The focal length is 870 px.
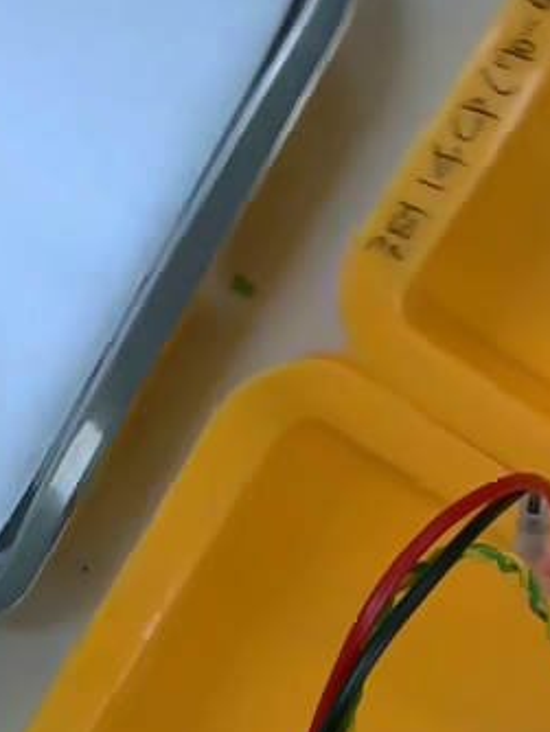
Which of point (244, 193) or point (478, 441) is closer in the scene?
point (478, 441)

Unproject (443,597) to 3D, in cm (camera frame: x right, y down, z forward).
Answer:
(5.7, 7.8, 28.4)

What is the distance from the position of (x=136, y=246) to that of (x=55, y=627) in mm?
138

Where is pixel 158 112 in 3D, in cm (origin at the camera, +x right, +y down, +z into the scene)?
(-3.4, -7.3, 26.6)

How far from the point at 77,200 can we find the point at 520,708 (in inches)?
8.79

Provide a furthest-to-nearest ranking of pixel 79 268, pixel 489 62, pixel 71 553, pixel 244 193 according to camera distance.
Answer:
pixel 71 553 > pixel 79 268 > pixel 244 193 > pixel 489 62

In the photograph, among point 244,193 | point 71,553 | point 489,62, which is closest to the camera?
point 489,62

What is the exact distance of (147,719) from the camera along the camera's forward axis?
0.304 meters

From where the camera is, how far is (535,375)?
26.9cm

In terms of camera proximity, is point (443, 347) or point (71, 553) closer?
point (443, 347)

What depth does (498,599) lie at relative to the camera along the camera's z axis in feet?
0.926

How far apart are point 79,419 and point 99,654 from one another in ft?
0.228

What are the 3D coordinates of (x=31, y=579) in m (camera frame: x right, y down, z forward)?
(-0.077, 0.068, 0.269)

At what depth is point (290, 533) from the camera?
0.287 m

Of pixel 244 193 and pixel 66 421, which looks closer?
pixel 244 193

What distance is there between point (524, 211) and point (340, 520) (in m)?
0.112

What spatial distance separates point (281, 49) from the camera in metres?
0.248

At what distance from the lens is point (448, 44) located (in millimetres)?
262

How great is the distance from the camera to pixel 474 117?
0.199 meters

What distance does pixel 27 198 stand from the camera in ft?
0.907

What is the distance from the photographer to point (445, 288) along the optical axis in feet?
0.883

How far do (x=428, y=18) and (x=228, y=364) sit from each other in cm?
11.7

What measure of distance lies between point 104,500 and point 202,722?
89mm
